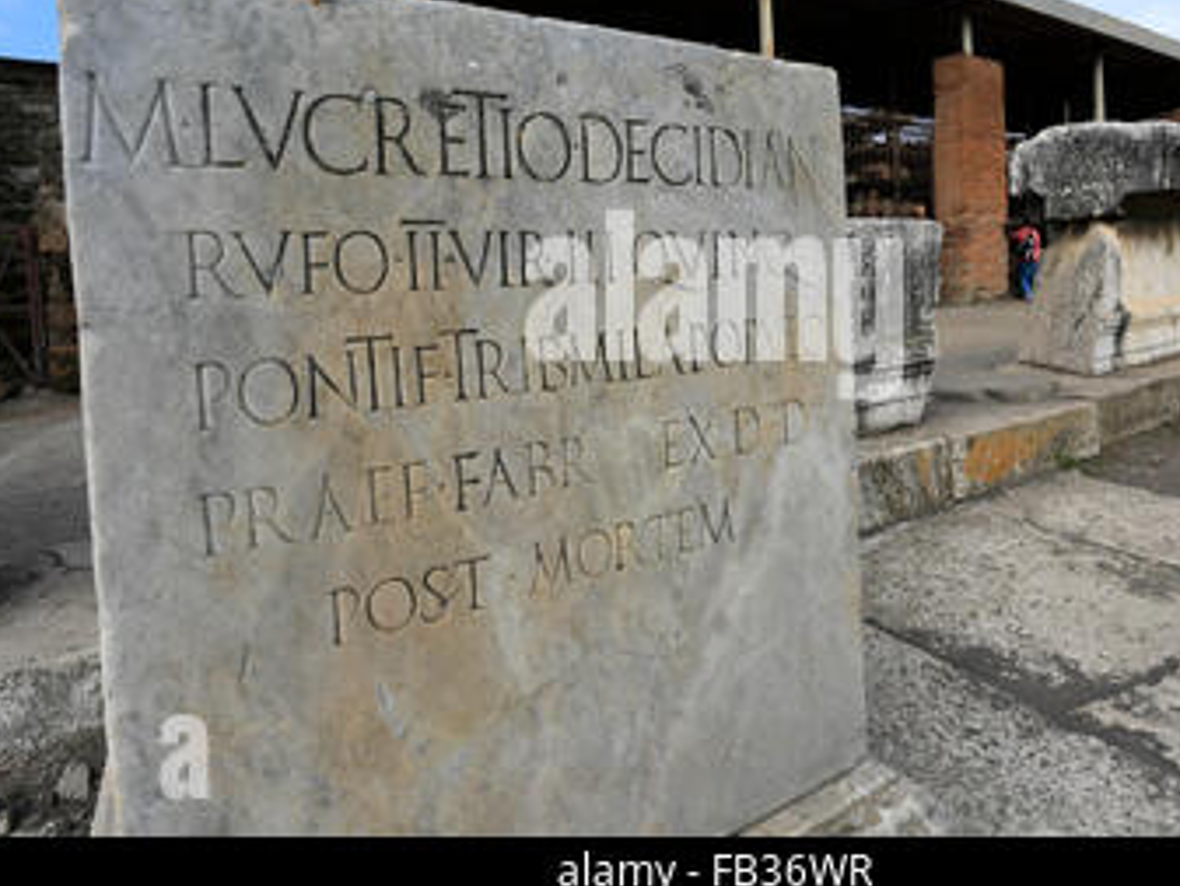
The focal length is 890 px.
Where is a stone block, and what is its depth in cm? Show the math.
Position in the image: (894, 320)
Edge pixels: (891, 428), (898, 218)
Size in pixels = sqrt((898 - 891)^2 + (428 - 218)^2) = 210 px
True size: about 84.8 cm
Depth = focal length * true size / size in pixels = 890 * 84.8 / 210 = 359.4 cm
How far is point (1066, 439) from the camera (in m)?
3.884
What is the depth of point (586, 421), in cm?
173.3
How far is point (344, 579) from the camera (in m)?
1.562
